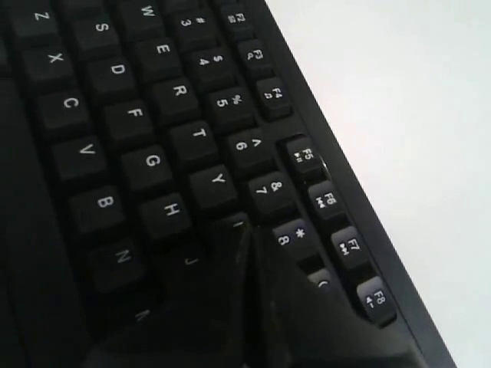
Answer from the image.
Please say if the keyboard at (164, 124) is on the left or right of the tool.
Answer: left
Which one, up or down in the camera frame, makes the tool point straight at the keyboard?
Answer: up
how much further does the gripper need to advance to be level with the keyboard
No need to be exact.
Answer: 35mm
